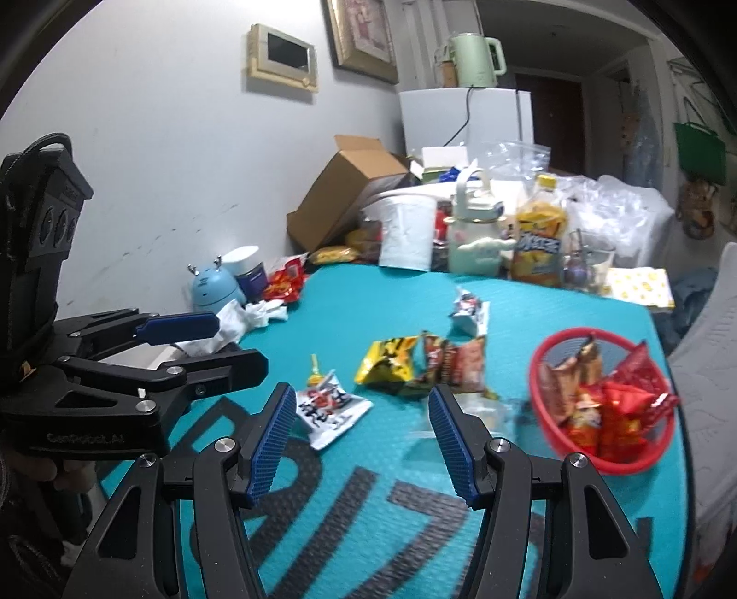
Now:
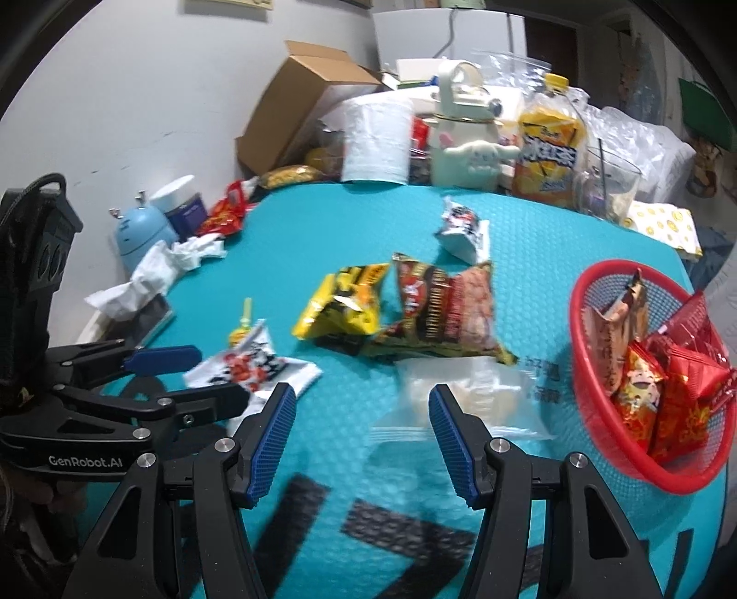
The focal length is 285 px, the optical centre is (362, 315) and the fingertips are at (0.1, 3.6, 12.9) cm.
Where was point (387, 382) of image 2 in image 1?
[416, 411]
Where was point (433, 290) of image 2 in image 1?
[446, 354]
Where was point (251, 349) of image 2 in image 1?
[328, 387]
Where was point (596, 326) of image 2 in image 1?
[550, 374]
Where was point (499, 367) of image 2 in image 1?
[484, 399]
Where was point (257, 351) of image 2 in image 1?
[333, 389]
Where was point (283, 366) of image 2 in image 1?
[349, 399]
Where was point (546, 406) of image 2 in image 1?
[520, 426]
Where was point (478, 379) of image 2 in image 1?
[470, 405]
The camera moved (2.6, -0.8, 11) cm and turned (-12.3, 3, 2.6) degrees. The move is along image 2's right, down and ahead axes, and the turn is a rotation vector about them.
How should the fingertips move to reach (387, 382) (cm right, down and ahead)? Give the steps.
Same point in image 1: (416, 411)
Lens distortion: too large to triangulate
Depth: about 18.1 cm
Right of the camera = (x - centre x) * depth / focal length = (387 - 362) * 18.1 / 285 = 1.6 cm
Down from the camera = (y - centre y) * depth / focal length = (382 - 315) * 18.1 / 285 = 4.3 cm
Offset = (right, down, depth) - fingertips = (1.6, 4.3, 18.1) - (0.1, 3.6, 12.9) = (1.5, 0.7, 5.2) cm
Between the fingers? no
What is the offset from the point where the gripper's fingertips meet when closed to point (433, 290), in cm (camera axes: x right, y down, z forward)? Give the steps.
Same point in image 1: (446, 354)
Lens distortion: small
Without the rotation = (446, 354) rotated by (12.3, -3, -2.6) degrees = (430, 289)
Shift in x = 430 - 433 = -3 px, too small to triangulate
Depth: about 16.5 cm
Right of the camera = (x - centre x) * depth / focal length = (433 - 362) * 16.5 / 285 = 4.1 cm
Down from the camera = (y - centre y) * depth / focal length = (290 - 315) * 16.5 / 285 = -1.4 cm
Offset = (right, down, depth) - fingertips = (4.1, -1.4, 16.5) - (0.1, 3.6, 12.9) = (4.0, -5.0, 3.6) cm
Between the fingers? no
